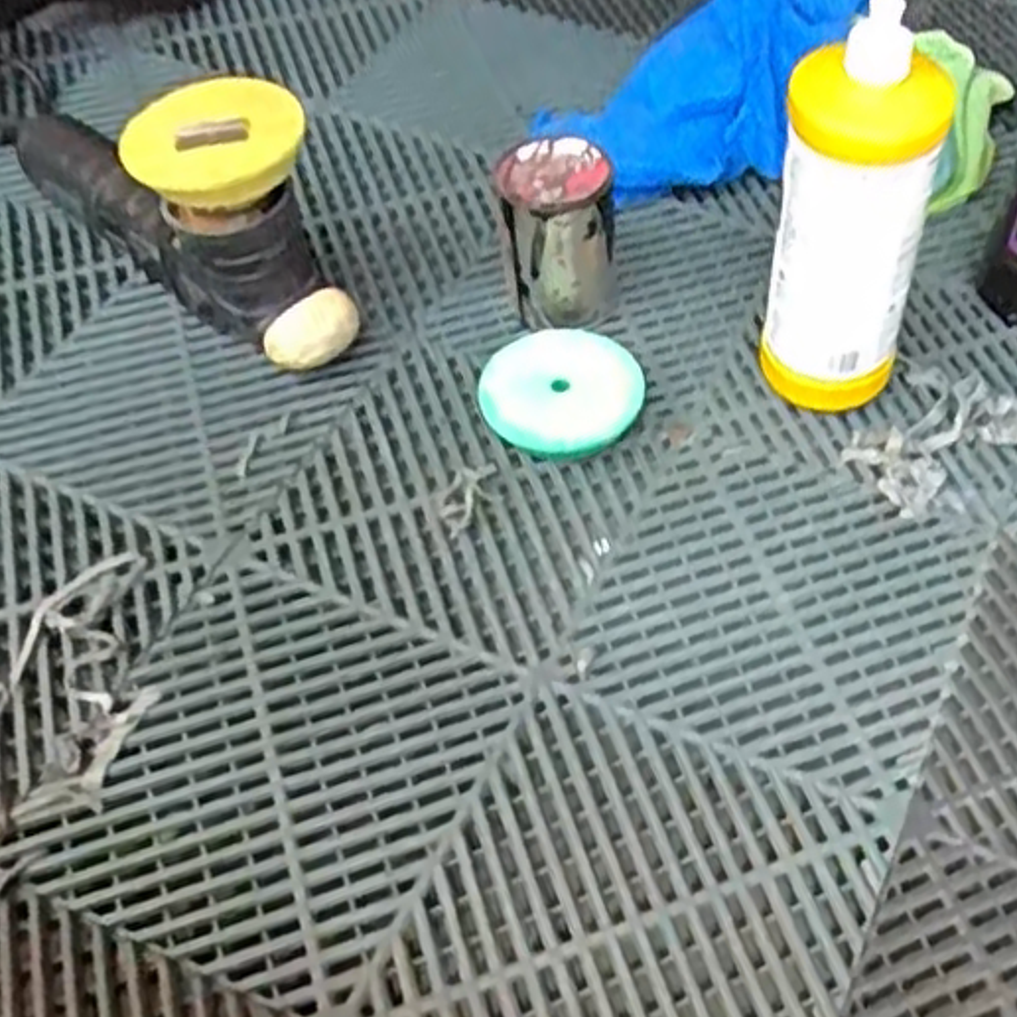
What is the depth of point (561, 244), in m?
0.727
